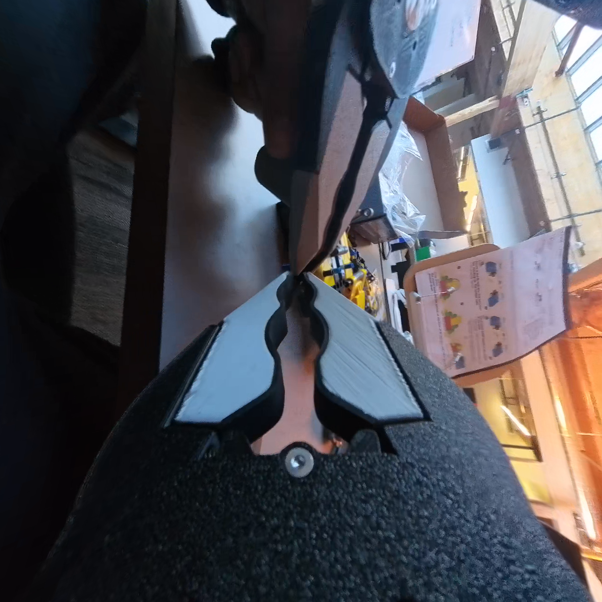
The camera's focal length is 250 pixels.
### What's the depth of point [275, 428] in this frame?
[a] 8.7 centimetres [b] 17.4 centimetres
b

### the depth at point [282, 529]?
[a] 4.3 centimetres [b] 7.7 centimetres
a

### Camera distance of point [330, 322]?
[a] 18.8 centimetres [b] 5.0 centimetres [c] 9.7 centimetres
c

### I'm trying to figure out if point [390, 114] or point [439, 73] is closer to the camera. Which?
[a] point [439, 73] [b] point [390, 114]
b

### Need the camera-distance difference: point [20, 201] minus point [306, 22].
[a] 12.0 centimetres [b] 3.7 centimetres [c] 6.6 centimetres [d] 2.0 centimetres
a

